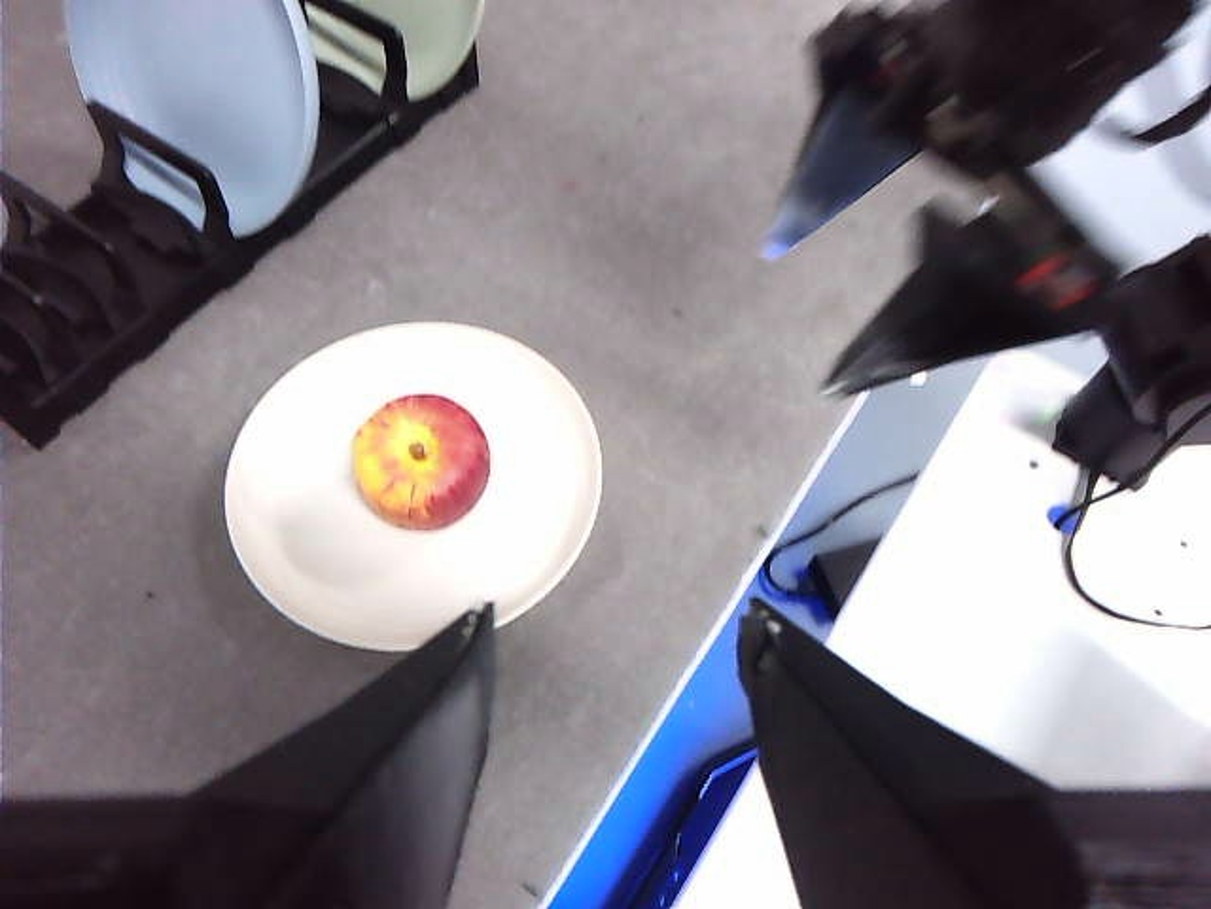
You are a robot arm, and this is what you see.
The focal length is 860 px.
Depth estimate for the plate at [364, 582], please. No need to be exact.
about 46cm
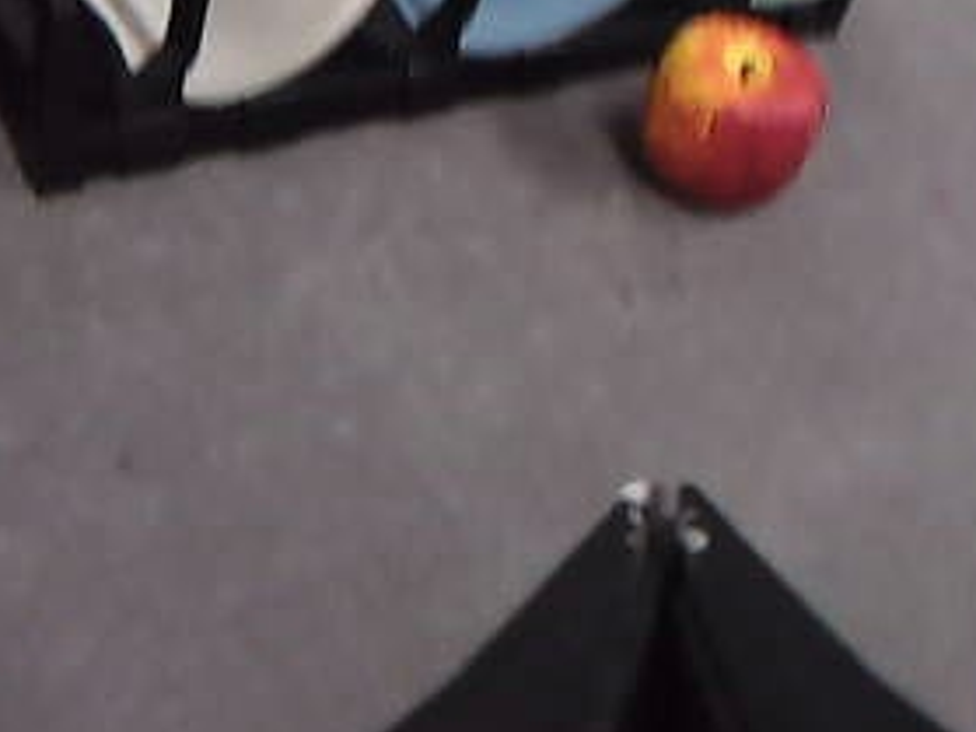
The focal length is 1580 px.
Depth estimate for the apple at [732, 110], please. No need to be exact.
about 60cm
